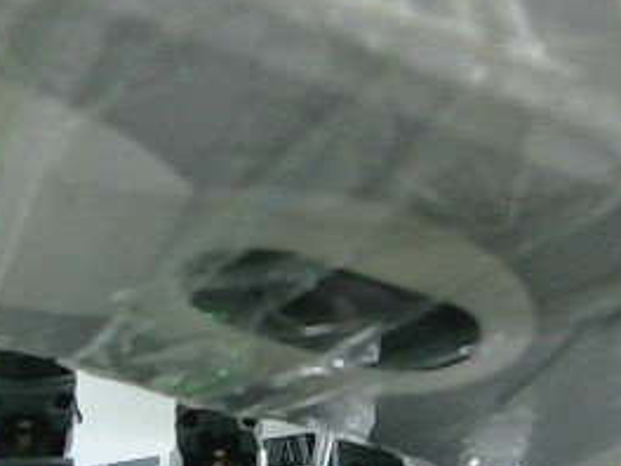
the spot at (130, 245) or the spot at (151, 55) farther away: The spot at (130, 245).
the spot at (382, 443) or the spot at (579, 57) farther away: The spot at (382, 443).
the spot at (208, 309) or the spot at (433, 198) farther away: The spot at (208, 309).
